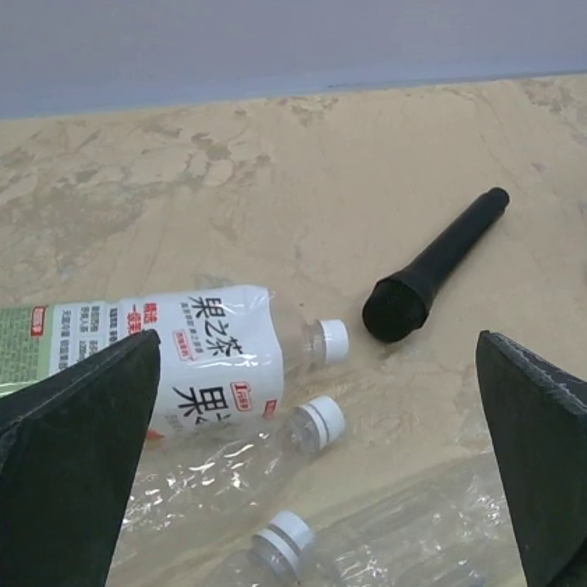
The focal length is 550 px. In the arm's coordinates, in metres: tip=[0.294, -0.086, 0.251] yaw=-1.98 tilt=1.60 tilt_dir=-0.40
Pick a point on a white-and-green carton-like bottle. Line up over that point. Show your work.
White-and-green carton-like bottle: pixel (170, 350)
Going straight down, the gripper lands at: (264, 550)
Gap right in the picture ≈ -0.067 m
Gap up in the picture ≈ 0.093 m
Picture right, in the arm's axes = (cos(yaw), sin(yaw)) = (cos(-1.98), sin(-1.98)) = (-0.398, -0.917)
Picture up, in the arm's axes = (-sin(yaw), cos(yaw)) = (0.917, -0.398)
Move = gap right × picture right + gap up × picture up = -0.067 × (-0.398, -0.917) + 0.093 × (0.917, -0.398) = (0.112, 0.024) m
Target = tip + move = (0.294, -0.086) + (0.112, 0.024) = (0.406, -0.062) m
Length of the move = √(0.112² + 0.024²) = 0.115 m
Lined up to begin with (within 0.02 m)? 0.115 ≥ 0.02, so no
